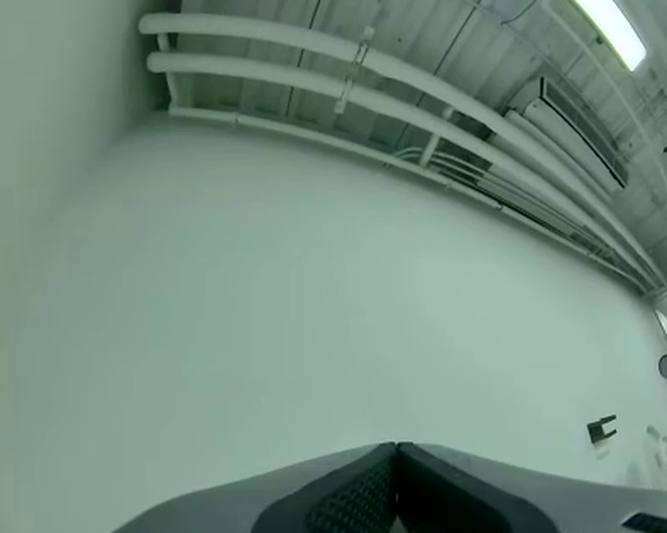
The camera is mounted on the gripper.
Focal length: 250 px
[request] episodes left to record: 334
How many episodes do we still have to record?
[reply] There are 334 episodes left to record.
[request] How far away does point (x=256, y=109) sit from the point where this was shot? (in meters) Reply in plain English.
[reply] The range from the camera to point (x=256, y=109) is 1.7 m.
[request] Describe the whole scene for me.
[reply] The camera is tilted up at a large, plain wall with a greenish tint. White pipes curve across the top under a ribbed ceiling, with a bright light and a vented unit at the upper right. Dark gripper fingers poke in at the bottom, and a small dark fixture sits on the wall at the lower right.
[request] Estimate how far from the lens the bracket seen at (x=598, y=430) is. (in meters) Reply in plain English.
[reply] From the lens, the bracket seen at (x=598, y=430) is about 0.6 m away.
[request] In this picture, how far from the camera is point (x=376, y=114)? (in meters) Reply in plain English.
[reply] Looking through the camera, point (x=376, y=114) is about 1.7 m away.
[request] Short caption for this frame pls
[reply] Gripper facing a blank wall
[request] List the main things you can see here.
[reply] A pale wall, white pipes, a ceiling light, a boxy vented unit near the ceiling, a small dark wall fixture and the gripper's dark fingers.
